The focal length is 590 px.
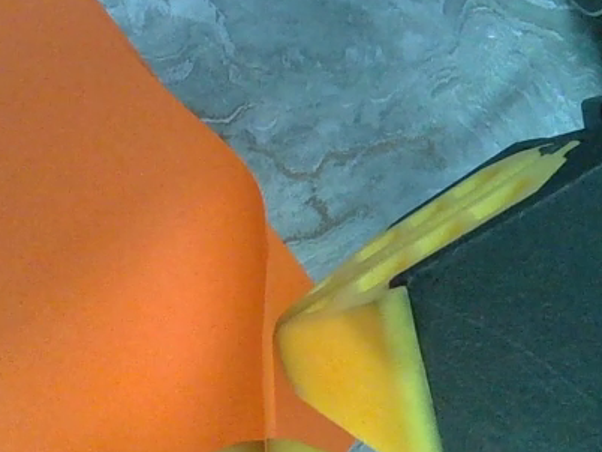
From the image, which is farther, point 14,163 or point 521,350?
point 14,163

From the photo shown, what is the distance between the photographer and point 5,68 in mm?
111

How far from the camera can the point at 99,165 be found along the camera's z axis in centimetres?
12.0

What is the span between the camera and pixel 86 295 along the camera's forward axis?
11.4 cm

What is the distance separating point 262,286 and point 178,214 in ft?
0.090

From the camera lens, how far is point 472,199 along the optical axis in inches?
4.38

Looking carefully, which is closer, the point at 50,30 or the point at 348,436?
the point at 50,30

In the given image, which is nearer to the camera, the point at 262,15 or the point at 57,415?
the point at 57,415

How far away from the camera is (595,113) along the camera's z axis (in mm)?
139

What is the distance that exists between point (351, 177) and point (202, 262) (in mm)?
55

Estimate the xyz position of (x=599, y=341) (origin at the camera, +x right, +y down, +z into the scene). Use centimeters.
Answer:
(4.2, 1.7, 8.6)

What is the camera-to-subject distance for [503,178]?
11.1 centimetres

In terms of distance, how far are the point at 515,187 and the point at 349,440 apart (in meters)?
0.086

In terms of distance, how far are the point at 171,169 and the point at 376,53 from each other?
81 mm

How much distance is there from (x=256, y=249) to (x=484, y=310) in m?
0.066

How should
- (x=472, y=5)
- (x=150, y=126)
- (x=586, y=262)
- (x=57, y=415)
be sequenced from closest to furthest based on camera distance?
1. (x=586, y=262)
2. (x=57, y=415)
3. (x=150, y=126)
4. (x=472, y=5)

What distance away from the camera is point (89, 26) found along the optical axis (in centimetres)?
12.3

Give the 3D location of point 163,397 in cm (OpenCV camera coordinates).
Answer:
(-2.9, 3.7, 12.2)

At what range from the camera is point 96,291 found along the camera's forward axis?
0.380 ft

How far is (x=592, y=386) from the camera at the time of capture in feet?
0.288

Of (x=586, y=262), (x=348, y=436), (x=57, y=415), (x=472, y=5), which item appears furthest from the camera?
(x=472, y=5)

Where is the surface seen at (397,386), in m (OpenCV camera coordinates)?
(0.015, 0.026, 0.095)
